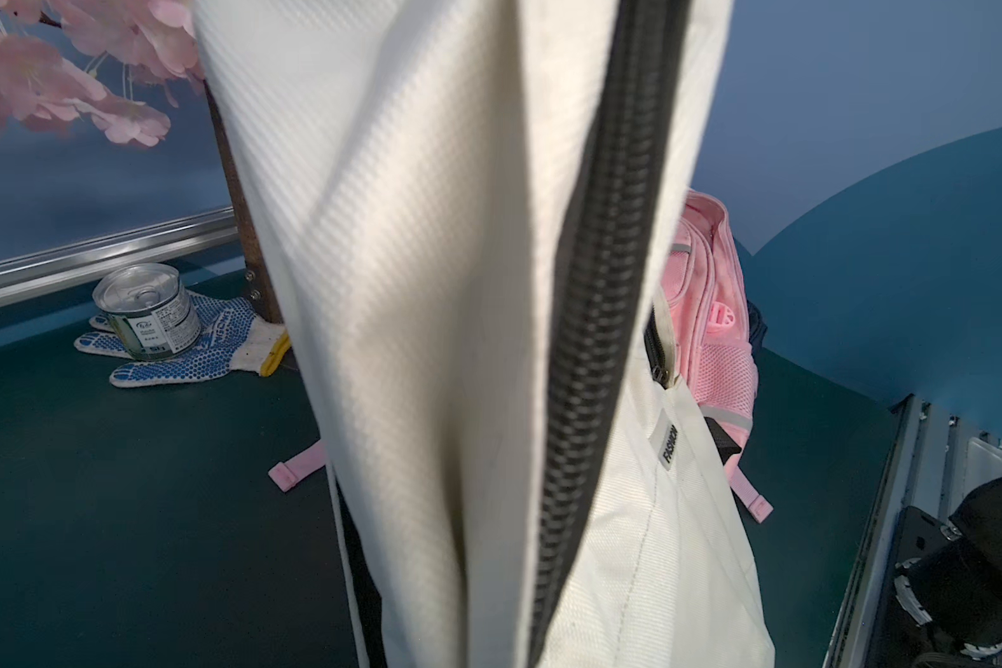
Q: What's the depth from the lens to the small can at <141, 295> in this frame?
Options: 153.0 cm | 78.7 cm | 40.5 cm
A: 40.5 cm
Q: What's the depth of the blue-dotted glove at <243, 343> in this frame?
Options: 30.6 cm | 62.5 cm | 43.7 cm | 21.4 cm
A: 43.7 cm
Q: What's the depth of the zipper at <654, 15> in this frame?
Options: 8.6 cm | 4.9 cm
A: 4.9 cm
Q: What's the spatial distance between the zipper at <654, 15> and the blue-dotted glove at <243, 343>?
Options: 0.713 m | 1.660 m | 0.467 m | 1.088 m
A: 0.467 m
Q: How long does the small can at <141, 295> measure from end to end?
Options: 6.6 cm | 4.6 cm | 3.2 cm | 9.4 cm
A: 9.4 cm
